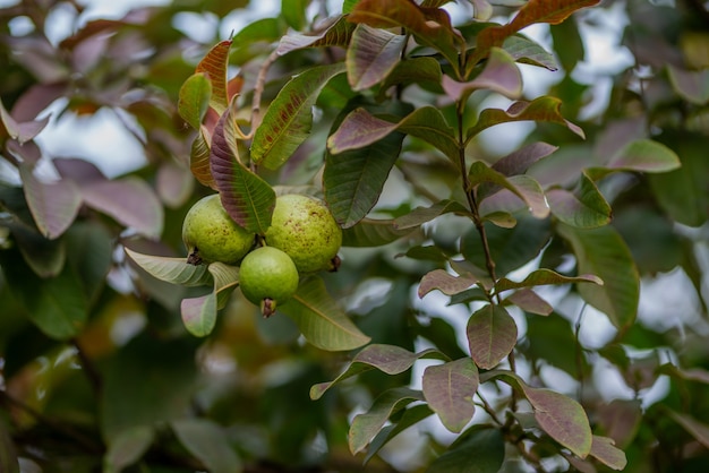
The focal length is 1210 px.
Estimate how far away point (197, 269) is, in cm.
76.5
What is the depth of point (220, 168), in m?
0.734
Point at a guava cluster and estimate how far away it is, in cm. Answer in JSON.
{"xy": [266, 251], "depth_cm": 72.7}
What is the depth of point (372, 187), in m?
0.785
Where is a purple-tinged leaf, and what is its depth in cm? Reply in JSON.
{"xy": [379, 362], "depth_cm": 76.5}
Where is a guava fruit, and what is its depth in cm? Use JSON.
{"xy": [305, 232], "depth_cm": 75.1}
